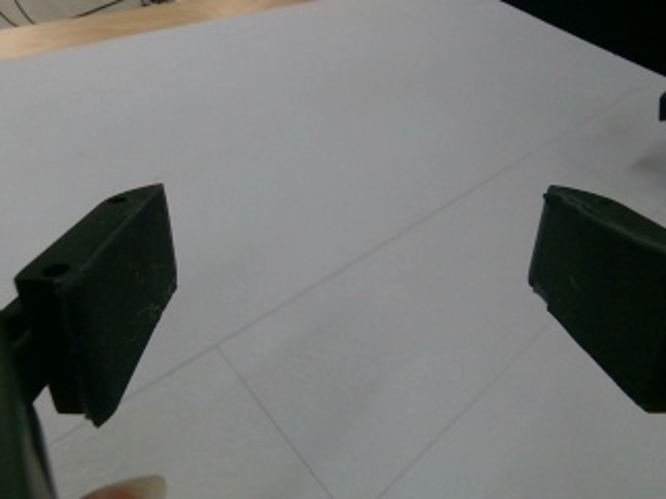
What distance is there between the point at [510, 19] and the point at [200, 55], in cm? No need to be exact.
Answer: It's about 38 centimetres.
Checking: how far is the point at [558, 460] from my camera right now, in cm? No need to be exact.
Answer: 19 centimetres or so.
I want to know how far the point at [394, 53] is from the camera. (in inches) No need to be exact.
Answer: Its depth is about 17 inches.
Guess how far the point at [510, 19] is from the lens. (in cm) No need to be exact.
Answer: 55 centimetres from the camera.
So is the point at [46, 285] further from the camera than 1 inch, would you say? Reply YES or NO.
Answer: YES
